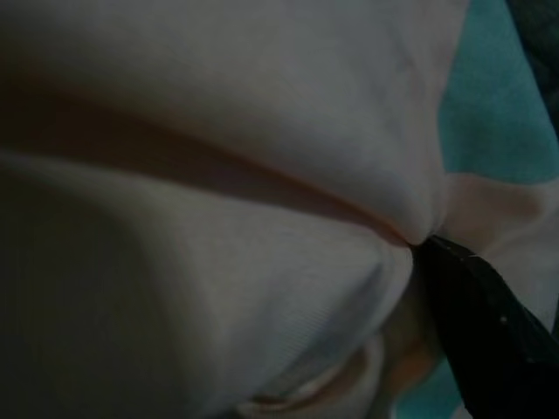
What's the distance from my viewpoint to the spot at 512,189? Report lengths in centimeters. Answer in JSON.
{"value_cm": 10}
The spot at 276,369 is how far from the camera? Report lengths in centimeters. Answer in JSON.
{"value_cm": 7}
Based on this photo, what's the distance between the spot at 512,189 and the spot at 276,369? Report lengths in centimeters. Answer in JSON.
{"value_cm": 8}
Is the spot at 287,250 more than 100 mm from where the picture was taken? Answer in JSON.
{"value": false}
